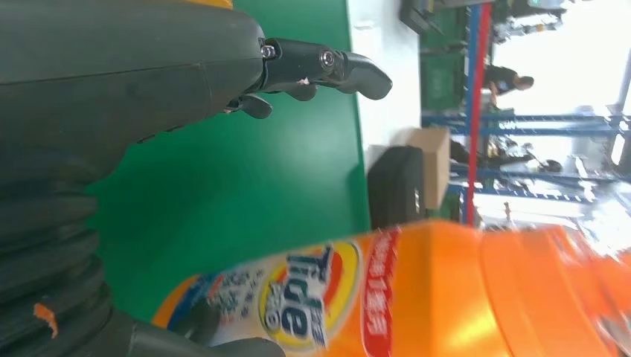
Work out how far the point at column 117, row 180 is from the camera's viewpoint.
a) 151 mm b) 305 mm
b)
what's the real distance the point at column 117, row 180 to the point at column 268, row 24
a) 294 mm b) 155 mm
a)
I'm trying to figure out if the point at column 268, row 24 or the point at column 275, row 247 is closer to the camera. Which?
a) the point at column 275, row 247 b) the point at column 268, row 24
b)
